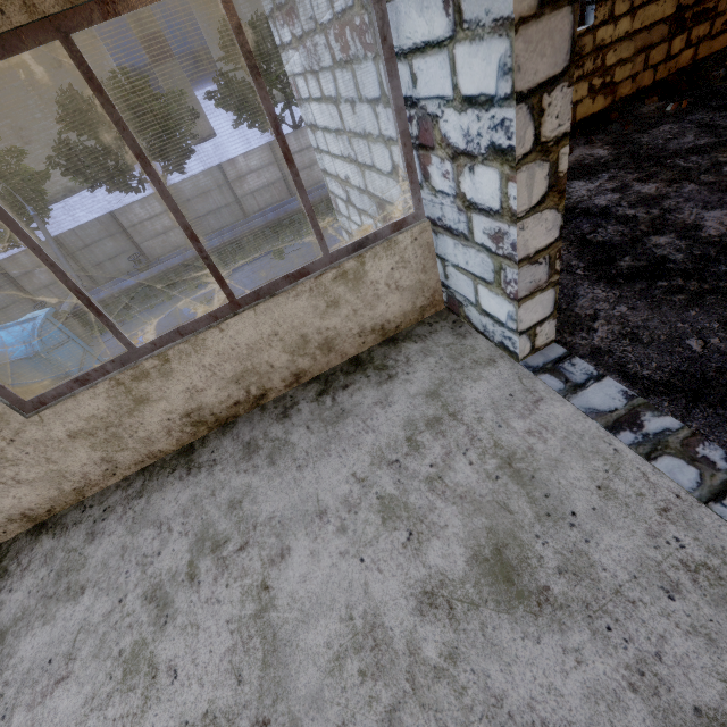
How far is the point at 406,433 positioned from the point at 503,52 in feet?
6.37

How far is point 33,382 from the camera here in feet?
44.5

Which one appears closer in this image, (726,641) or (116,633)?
(726,641)

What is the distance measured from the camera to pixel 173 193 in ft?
61.2

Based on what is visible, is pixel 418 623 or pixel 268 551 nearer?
pixel 418 623

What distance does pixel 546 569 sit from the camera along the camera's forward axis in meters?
1.63

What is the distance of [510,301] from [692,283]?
4.74 feet

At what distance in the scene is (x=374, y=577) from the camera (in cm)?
181

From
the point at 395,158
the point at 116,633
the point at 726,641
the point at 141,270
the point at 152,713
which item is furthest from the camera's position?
the point at 141,270

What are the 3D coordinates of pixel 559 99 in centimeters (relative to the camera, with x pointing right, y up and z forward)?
(84, 114, 157)

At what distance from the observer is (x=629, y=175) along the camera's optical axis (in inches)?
151

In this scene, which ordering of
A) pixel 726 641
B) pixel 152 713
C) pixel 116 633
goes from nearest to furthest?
pixel 726 641, pixel 152 713, pixel 116 633

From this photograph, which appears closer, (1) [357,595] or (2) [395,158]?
(1) [357,595]

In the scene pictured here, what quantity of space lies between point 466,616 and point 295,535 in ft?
3.22

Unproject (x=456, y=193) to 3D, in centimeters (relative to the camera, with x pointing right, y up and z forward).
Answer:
(56, 103, 220)

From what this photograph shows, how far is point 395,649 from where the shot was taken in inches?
62.3

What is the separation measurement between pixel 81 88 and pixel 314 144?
9175cm

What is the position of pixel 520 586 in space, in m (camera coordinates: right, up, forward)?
(0.70, -0.99, 1.61)

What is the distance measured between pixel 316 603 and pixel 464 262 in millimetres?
2220

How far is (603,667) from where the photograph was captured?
1.36 metres

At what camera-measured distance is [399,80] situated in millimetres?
2131

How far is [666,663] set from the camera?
132cm

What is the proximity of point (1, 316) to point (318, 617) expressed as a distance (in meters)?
25.1
